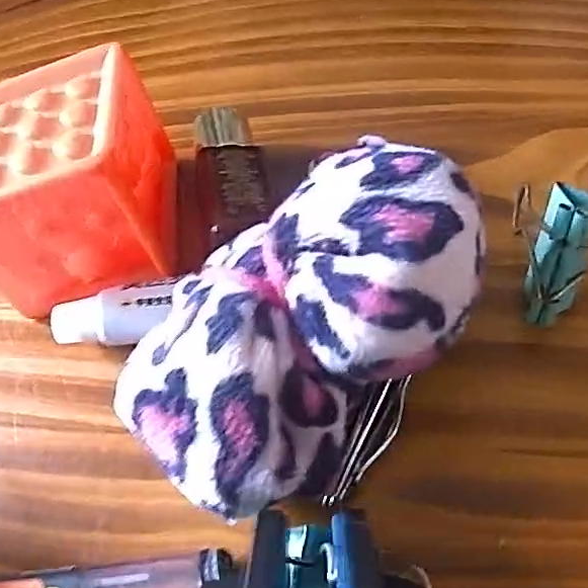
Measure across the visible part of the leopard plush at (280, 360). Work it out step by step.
True size: about 8.3 cm
Endpoints: (159, 465), (475, 192)
Size in pixels = sqrt((475 - 159)^2 + (465 - 192)^2) = 418 px
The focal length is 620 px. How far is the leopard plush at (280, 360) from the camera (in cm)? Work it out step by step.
Distance = focal length * true size / size in pixels = 620 * 8.3 / 418 = 12.3 cm
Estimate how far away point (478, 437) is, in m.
0.143
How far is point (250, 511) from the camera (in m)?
0.125
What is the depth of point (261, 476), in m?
0.117
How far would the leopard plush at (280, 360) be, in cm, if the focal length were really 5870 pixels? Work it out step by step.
Distance = focal length * true size / size in pixels = 5870 * 8.3 / 418 = 116.6 cm
